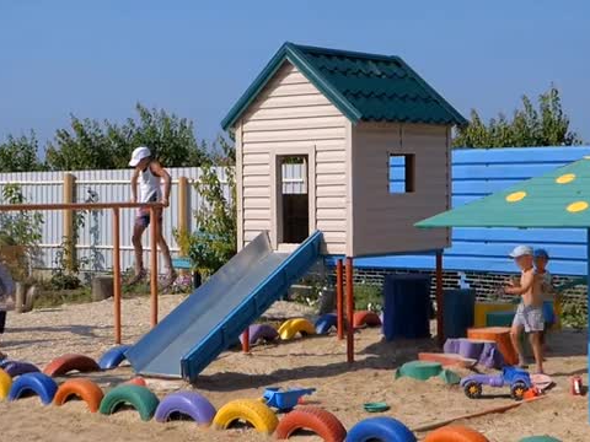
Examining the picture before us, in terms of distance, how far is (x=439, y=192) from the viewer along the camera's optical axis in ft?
40.6

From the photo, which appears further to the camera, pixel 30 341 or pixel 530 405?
pixel 30 341

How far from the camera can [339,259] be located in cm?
1152

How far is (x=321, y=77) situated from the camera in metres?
11.1

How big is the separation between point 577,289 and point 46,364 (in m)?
7.05

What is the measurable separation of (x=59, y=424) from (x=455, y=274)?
8.86 metres

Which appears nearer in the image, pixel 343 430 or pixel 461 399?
pixel 343 430

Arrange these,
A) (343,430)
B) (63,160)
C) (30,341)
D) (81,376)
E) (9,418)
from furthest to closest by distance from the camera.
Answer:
(63,160) > (30,341) > (81,376) > (9,418) > (343,430)

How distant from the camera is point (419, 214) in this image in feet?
39.3

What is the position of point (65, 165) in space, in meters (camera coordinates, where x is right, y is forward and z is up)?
(-6.44, 32.69, 1.57)

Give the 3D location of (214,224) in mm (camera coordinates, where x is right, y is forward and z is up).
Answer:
(-1257, 18155, -48)

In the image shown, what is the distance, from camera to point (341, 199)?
11.1 m

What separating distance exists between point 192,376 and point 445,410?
2.33m

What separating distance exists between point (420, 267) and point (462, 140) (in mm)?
8554

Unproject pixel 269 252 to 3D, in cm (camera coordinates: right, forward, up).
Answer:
(-25, 1164, -31)

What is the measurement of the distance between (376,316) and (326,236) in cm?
290

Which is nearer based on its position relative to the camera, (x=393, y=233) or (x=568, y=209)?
(x=568, y=209)

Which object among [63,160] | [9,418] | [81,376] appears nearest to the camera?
[9,418]

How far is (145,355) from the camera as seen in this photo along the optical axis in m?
10.3

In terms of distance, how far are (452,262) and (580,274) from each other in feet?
6.87

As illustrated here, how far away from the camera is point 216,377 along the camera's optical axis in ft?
34.3

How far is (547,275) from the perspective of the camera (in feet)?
36.8

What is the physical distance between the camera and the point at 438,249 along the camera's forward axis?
12.3 metres
